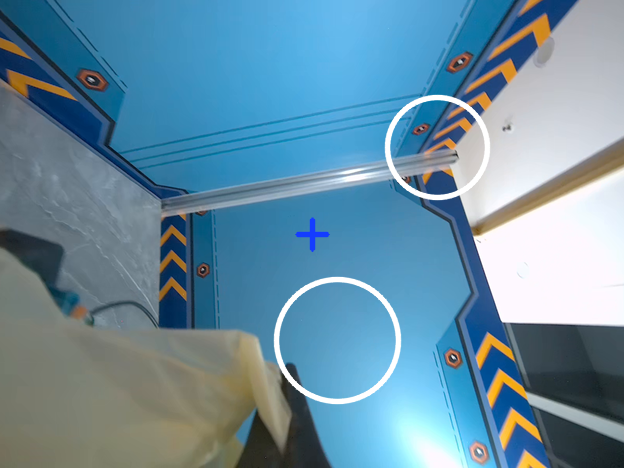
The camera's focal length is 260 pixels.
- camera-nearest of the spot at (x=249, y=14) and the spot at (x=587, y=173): The spot at (x=249, y=14)
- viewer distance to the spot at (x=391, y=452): 689 mm
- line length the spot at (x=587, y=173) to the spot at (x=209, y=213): 1995 mm
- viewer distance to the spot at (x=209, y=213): 853 mm
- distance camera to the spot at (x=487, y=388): 727 mm
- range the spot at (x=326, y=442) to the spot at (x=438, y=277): 516 mm
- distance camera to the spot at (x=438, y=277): 800 mm
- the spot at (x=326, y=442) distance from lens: 690 mm
